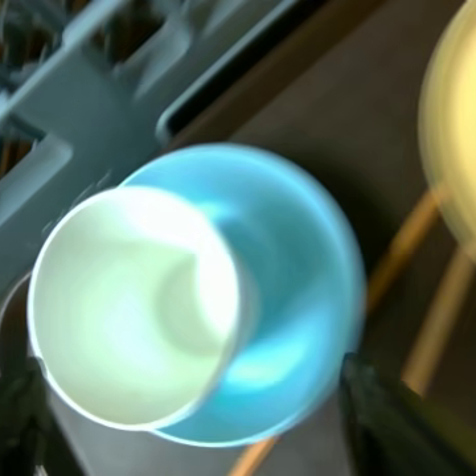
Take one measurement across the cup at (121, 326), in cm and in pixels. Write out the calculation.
True span ≈ 7.4 cm
Endpoints: (70, 405), (198, 210)
Apparent span = √((198 - 70)² + (405 - 210)²) = 233 px
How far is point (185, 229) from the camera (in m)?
0.157
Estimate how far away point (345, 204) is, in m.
0.204
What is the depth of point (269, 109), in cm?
22.5
